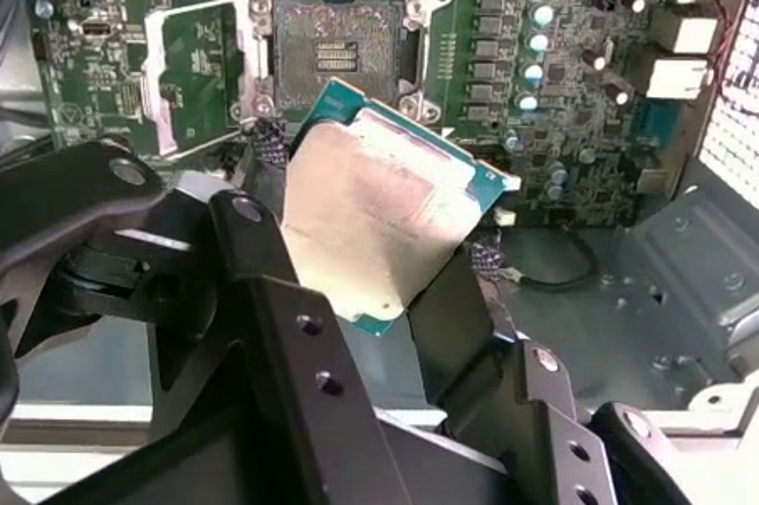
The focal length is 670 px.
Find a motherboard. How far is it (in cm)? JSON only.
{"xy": [489, 0], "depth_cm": 29.3}
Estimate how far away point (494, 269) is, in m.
0.146
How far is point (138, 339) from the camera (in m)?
0.284
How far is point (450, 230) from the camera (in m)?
0.146
